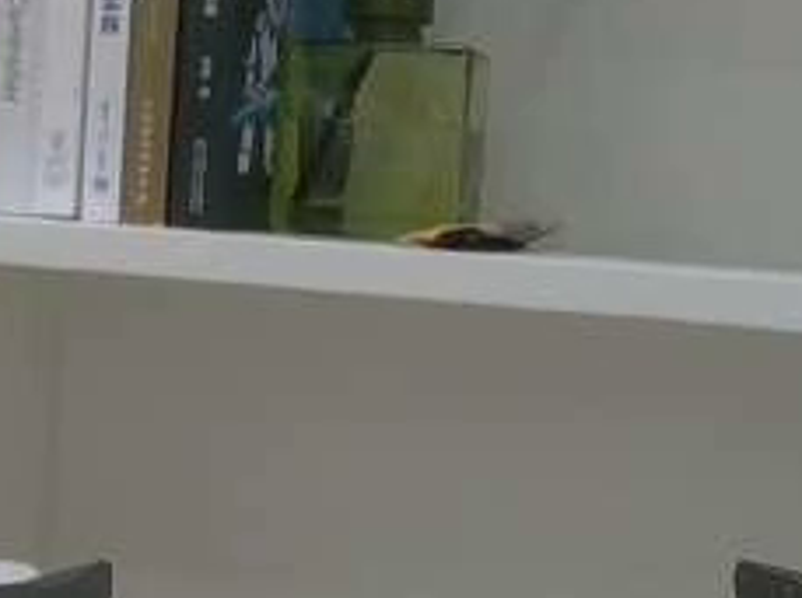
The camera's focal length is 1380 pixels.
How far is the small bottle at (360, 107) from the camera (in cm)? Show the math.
Actual size ~ 9.1 cm
Opposite edges: (281, 102), (481, 115)
Apparent size = sqrt((481 - 281)**2 + (115 - 102)**2) = 200 px
Distance = focal length * actual size / apparent size = 1380 * 9.1 / 200 = 62.8 cm
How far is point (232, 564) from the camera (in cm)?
77.1
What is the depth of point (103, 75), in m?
0.582
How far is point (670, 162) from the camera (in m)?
0.705
